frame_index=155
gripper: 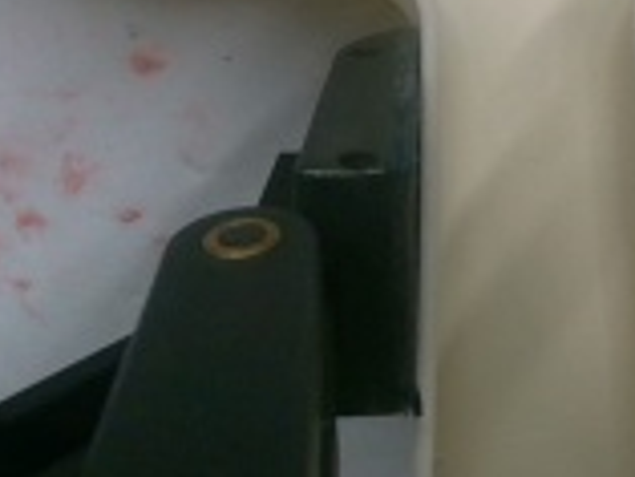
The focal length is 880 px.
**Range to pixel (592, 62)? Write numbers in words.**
ten centimetres

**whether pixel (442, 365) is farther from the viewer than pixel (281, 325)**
yes

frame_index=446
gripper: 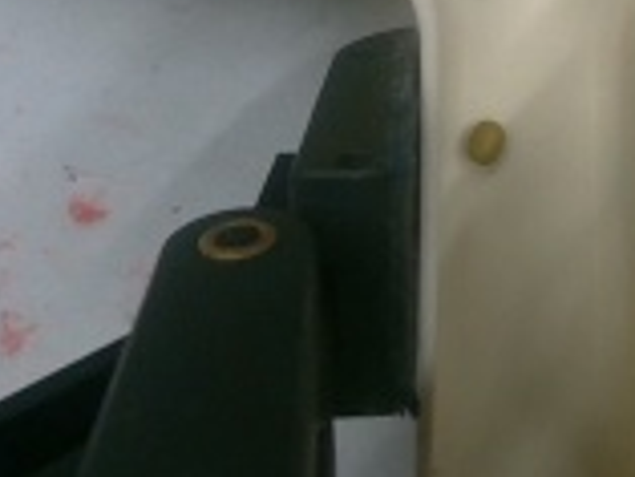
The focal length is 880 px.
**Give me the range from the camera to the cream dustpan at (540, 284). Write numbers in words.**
ten centimetres

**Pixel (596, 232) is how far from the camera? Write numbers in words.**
ten centimetres

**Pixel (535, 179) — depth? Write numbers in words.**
ten centimetres

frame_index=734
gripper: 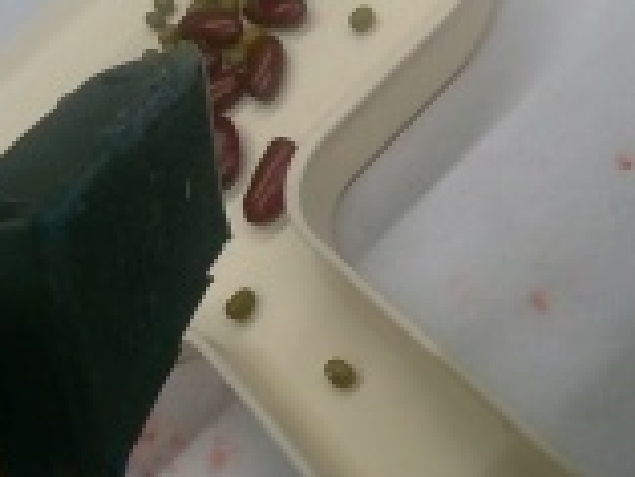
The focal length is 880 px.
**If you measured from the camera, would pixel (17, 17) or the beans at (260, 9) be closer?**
the beans at (260, 9)

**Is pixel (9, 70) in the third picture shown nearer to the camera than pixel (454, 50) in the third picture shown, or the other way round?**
pixel (454, 50) in the third picture shown

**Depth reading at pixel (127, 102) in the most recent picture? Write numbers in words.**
nine centimetres

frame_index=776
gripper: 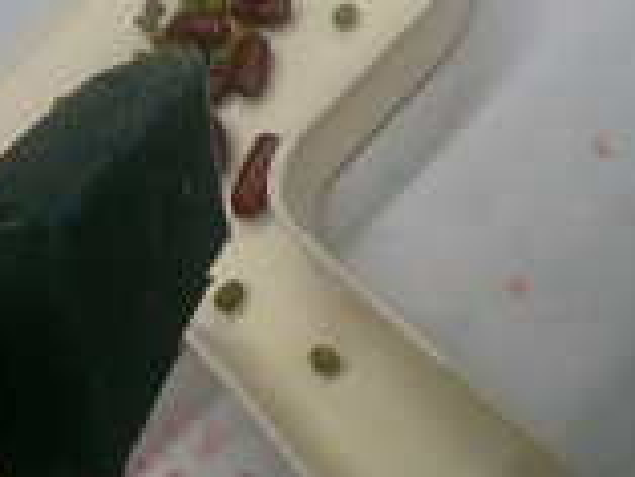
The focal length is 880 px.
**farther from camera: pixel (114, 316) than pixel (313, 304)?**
no

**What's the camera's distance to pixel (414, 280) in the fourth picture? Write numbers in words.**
sixteen centimetres

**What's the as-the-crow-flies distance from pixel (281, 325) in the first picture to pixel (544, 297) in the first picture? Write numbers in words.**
five centimetres

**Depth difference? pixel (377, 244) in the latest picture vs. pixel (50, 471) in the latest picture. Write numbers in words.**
eight centimetres

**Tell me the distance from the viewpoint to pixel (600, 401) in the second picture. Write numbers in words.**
ten centimetres

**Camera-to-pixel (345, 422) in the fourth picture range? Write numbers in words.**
fifteen centimetres

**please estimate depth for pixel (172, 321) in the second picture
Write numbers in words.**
seven centimetres

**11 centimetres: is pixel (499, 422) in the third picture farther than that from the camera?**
yes

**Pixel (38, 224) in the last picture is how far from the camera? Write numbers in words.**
eight centimetres

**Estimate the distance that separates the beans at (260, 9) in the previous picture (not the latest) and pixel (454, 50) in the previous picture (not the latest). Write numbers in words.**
five centimetres

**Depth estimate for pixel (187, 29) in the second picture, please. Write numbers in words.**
eleven centimetres

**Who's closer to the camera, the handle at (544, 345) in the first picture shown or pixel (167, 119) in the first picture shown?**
the handle at (544, 345) in the first picture shown

